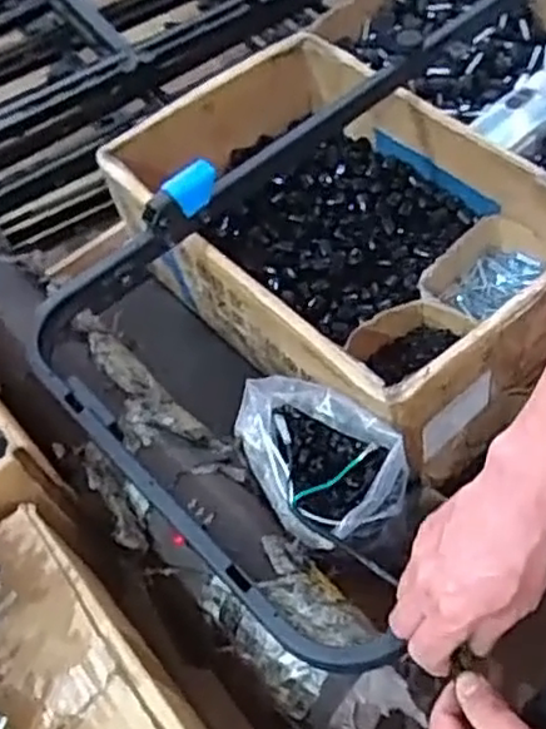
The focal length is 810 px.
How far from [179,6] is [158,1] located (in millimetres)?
60

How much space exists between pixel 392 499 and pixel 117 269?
355mm

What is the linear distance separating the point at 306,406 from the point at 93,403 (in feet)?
0.663

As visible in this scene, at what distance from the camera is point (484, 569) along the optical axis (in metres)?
0.480

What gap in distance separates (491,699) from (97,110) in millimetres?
1754

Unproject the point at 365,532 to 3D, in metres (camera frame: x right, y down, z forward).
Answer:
(0.086, 0.157, 0.739)

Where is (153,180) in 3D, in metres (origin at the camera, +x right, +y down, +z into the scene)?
(-0.147, -0.228, 1.063)

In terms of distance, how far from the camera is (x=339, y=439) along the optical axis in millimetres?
804

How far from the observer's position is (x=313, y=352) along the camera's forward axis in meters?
0.807

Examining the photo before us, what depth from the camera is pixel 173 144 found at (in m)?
1.064

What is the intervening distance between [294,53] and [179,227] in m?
0.377

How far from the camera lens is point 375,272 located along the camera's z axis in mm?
1042

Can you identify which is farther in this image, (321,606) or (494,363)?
(494,363)

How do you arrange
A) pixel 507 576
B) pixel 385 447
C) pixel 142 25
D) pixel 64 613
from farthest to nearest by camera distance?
1. pixel 142 25
2. pixel 385 447
3. pixel 64 613
4. pixel 507 576

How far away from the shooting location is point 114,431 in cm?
73.8

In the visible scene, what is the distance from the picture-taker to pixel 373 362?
92.8 cm

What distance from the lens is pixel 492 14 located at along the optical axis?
111.7 centimetres

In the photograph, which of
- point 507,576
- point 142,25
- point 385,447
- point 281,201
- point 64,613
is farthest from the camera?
point 142,25

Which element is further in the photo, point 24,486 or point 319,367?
point 319,367

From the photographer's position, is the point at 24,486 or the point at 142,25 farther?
the point at 142,25

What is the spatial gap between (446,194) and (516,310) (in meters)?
0.298

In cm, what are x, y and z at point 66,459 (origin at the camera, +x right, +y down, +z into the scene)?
(-18.7, 8.9, 76.1)

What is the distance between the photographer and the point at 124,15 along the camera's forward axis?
2.547 m
